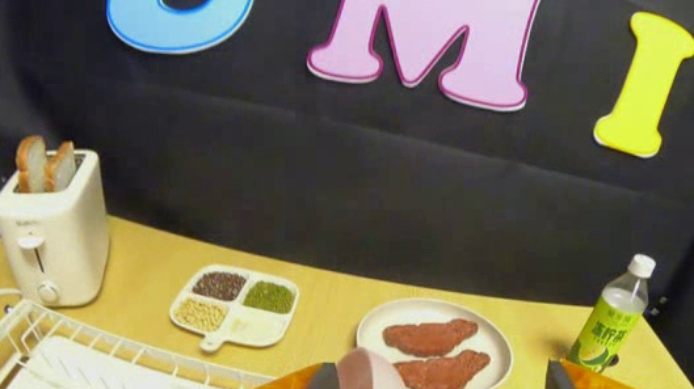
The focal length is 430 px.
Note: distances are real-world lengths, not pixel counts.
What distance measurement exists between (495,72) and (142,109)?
1.844ft

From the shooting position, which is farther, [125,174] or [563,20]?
[125,174]

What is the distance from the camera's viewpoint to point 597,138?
624mm

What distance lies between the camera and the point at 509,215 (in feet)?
2.209

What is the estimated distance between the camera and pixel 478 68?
59.1 centimetres

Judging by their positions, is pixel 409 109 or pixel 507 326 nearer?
pixel 507 326

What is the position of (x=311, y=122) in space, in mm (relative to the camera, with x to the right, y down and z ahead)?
(-55, -121, 631)

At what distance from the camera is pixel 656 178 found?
2.126 feet

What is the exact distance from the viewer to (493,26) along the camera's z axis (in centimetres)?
56.8

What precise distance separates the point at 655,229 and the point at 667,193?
0.091m

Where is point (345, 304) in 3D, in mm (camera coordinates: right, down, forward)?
(-7, 170, 567)

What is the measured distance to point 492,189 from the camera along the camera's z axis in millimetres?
657

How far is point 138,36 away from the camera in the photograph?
59.1 centimetres

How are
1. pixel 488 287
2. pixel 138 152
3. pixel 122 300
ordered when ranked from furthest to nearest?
pixel 488 287, pixel 138 152, pixel 122 300

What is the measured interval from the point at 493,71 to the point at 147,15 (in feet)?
1.837

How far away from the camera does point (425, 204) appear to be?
670mm

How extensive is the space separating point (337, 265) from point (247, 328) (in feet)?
0.852

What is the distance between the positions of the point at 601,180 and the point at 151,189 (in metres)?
0.777

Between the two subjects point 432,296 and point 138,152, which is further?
point 138,152

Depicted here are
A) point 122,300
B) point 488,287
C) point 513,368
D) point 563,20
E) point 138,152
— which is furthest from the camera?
point 488,287

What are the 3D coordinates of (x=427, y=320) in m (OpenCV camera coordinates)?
(0.097, 0.187, 0.525)

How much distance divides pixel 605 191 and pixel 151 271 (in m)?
0.756

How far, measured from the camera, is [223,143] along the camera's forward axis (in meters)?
0.649
